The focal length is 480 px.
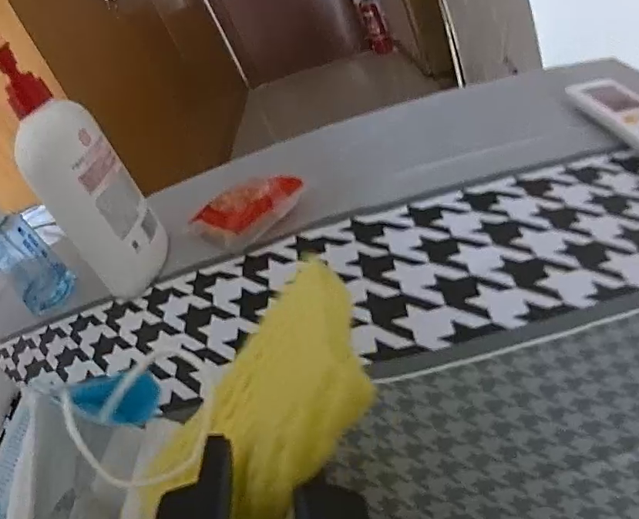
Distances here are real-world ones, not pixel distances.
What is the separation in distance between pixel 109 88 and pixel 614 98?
5.137ft

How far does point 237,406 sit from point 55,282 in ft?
0.997

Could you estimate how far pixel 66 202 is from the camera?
268mm

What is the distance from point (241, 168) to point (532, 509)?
36.2 cm

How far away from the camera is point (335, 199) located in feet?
1.055

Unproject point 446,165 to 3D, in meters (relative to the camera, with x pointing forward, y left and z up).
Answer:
(0.311, -0.087, 0.065)

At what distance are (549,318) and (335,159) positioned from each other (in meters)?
0.225

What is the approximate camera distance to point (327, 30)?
3.400 m

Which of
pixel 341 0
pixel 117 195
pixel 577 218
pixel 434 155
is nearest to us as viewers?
pixel 577 218

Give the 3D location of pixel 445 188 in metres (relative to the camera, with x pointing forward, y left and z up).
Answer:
(0.291, -0.080, 0.046)

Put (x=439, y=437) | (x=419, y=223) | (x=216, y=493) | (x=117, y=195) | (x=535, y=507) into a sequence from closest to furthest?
1. (x=216, y=493)
2. (x=535, y=507)
3. (x=439, y=437)
4. (x=419, y=223)
5. (x=117, y=195)

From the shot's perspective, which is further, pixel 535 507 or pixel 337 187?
pixel 337 187

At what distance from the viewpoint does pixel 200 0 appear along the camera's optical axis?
10.121 ft

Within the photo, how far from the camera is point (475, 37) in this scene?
1.535 metres

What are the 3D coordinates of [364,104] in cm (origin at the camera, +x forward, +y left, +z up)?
(257.8, -26.6, 88.2)

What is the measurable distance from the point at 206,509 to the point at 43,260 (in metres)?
0.337

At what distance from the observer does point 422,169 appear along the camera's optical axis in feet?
1.036

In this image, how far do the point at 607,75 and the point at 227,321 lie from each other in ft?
1.309

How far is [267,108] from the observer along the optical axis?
3.095 meters

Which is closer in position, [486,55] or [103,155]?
[103,155]

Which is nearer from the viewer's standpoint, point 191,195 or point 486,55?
point 191,195

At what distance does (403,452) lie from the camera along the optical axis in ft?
0.537

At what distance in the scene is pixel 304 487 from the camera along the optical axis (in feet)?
0.304
